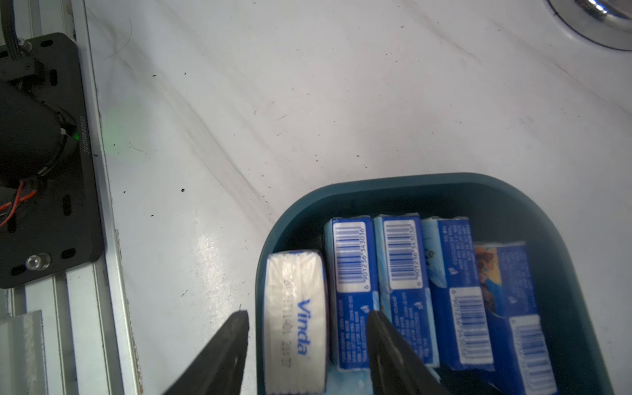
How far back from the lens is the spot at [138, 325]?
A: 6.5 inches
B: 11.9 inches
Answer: A: 6.5 inches
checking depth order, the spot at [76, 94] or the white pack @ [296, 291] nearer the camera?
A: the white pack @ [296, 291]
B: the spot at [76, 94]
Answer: A: the white pack @ [296, 291]
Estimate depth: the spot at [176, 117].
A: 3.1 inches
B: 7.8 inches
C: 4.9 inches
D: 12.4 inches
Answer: B: 7.8 inches
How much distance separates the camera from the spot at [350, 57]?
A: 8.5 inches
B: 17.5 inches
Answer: A: 8.5 inches
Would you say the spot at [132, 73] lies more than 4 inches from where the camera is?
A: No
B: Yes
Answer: B: Yes
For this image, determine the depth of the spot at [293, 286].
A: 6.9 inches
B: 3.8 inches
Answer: B: 3.8 inches
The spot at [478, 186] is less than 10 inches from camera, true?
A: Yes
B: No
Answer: A: Yes
